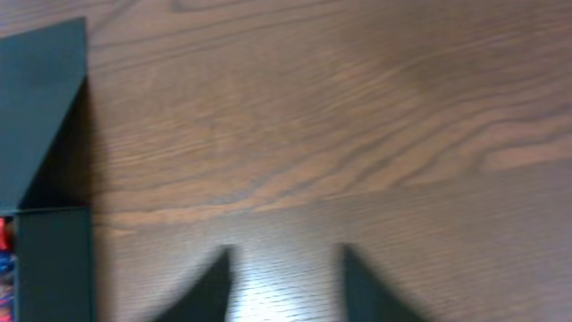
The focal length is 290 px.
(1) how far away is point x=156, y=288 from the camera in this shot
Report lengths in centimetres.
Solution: 31.8
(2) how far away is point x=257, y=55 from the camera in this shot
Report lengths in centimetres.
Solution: 31.9
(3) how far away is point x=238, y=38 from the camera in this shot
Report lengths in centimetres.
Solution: 32.5
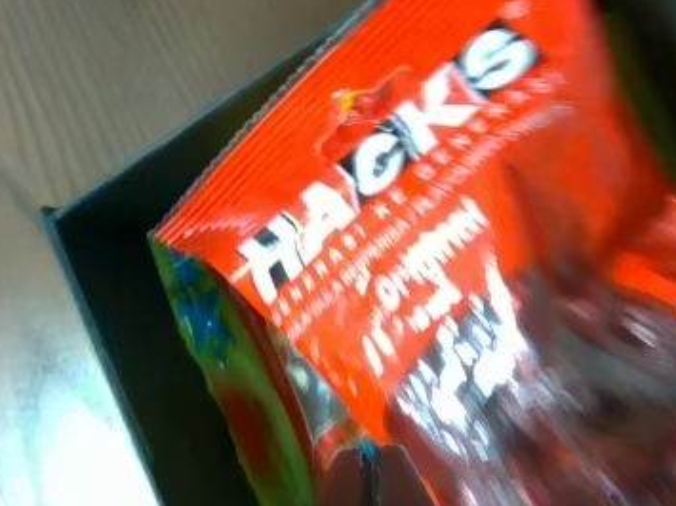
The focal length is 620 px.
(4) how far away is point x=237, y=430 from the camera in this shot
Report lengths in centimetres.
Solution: 20.7
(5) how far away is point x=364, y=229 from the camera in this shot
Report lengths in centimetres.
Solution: 15.0
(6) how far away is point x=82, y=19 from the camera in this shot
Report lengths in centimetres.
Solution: 28.7
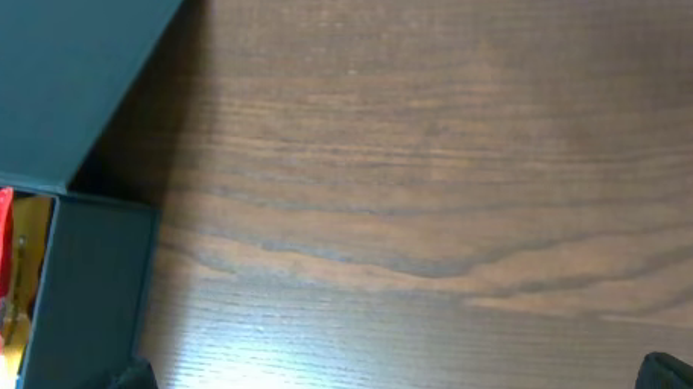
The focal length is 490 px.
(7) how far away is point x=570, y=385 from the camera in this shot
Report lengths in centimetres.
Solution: 26.1
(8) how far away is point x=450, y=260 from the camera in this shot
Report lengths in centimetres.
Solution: 28.3
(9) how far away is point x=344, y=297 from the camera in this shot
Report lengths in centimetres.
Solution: 29.5
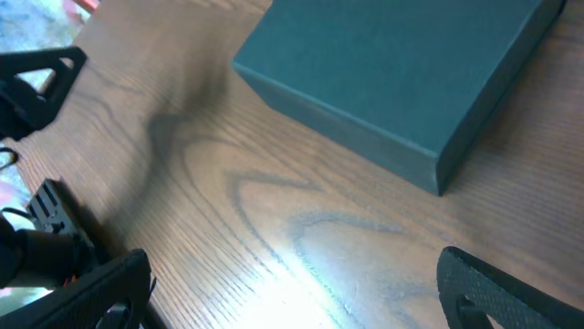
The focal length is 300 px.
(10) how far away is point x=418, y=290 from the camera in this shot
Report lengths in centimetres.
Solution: 21.5
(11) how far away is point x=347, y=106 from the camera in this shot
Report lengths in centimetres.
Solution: 20.2
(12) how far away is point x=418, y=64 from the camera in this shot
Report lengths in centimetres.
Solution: 18.7
